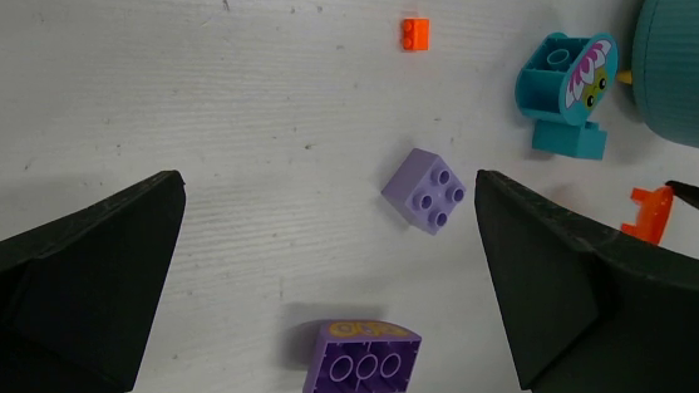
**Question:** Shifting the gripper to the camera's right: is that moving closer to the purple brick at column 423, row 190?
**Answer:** yes

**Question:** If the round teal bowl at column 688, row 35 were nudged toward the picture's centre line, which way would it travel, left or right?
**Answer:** left

